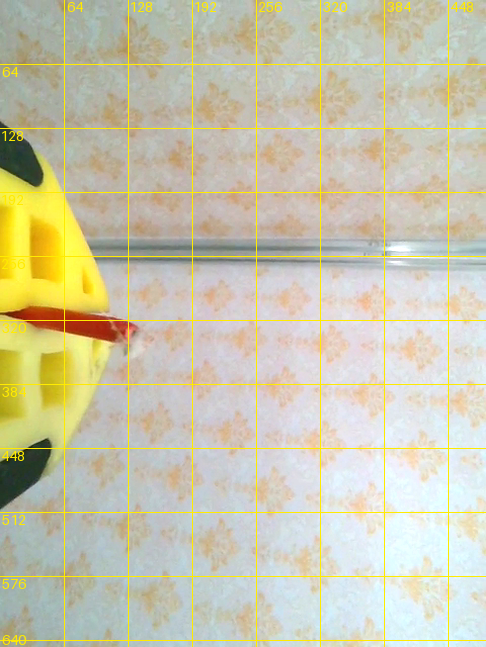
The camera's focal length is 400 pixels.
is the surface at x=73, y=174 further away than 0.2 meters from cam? Yes.
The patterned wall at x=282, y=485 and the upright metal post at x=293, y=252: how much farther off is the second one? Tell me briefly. Close to 0.111 meters.
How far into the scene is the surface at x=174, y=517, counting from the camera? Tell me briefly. Somewhere near 0.531 meters.
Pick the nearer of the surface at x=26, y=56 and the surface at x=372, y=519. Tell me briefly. the surface at x=26, y=56
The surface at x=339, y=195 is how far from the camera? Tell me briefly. Estimated at 0.536 meters.
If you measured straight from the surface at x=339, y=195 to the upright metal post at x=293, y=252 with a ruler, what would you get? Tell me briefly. About 0.124 meters apart.
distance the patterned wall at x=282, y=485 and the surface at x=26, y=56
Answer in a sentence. I'd say 0.582 meters.
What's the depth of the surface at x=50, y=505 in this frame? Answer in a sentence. I'd say 0.571 meters.
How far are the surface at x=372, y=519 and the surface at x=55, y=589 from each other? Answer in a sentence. That's roughly 0.423 meters.
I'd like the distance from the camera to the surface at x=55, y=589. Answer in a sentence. It's 0.522 meters away.
